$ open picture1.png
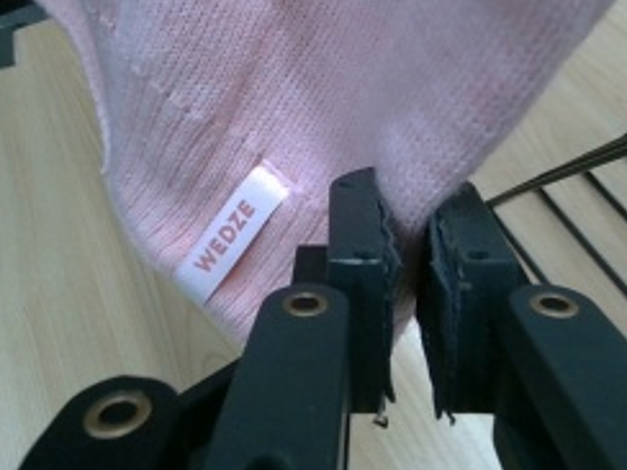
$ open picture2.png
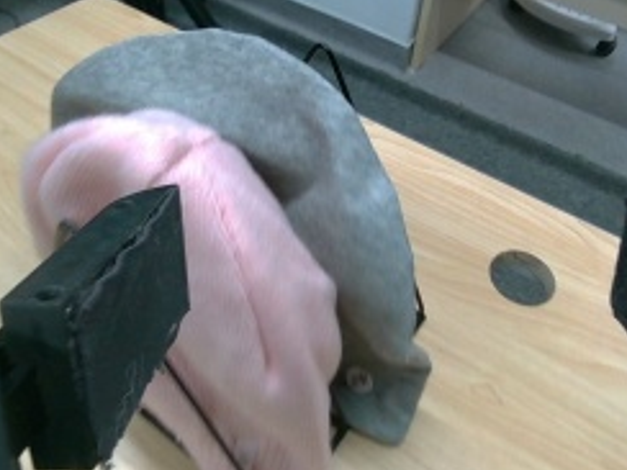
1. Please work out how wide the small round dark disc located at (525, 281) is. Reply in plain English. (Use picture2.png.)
About 0.049 meters, judging by the image.
